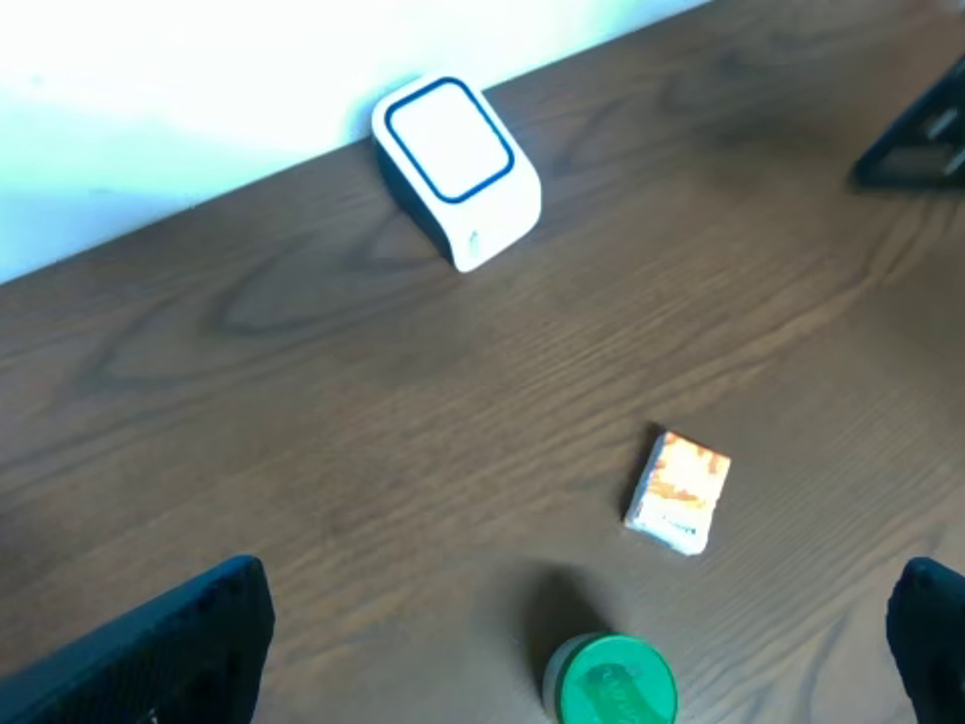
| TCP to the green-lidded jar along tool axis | 0.174m |
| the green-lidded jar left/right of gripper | right |
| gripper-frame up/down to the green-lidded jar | down 0.240m |
